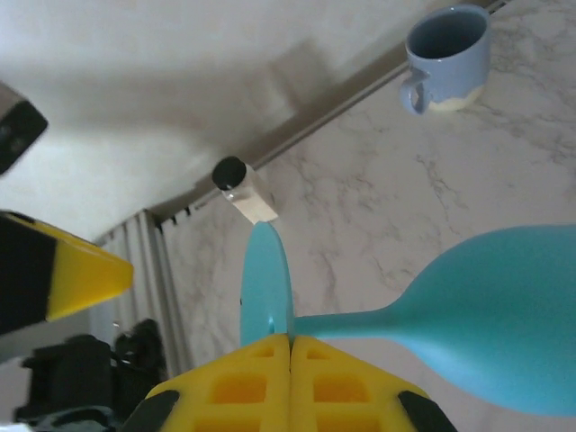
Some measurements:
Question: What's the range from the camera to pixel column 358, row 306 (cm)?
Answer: About 39.0 centimeters.

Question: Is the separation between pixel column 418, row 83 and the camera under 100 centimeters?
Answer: yes

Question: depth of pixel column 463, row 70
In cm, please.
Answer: Maybe 39.1 centimeters.

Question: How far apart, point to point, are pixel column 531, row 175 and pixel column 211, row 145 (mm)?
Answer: Somewhere around 448 millimeters.

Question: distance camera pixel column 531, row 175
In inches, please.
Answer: Approximately 14.9 inches.

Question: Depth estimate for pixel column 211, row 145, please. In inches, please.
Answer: It's roughly 23.1 inches from the lens.

